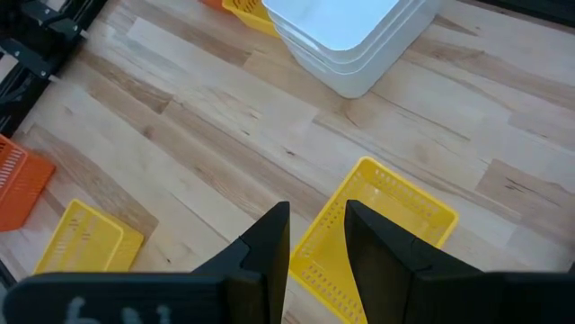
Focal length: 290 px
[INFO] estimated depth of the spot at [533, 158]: 324 mm
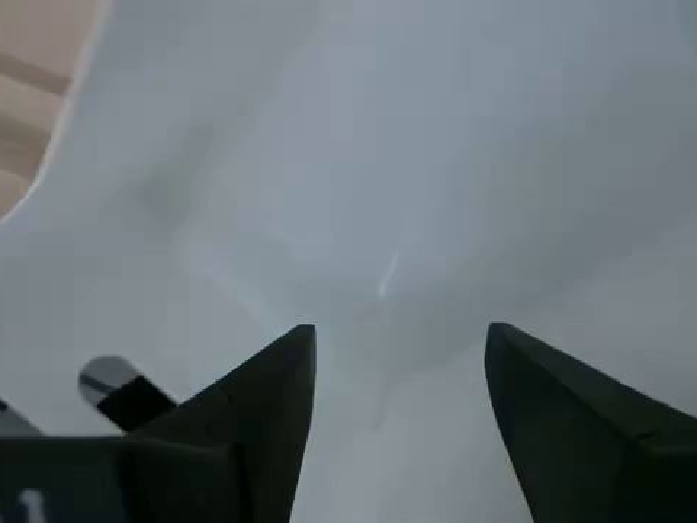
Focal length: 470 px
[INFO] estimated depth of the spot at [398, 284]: 174 mm
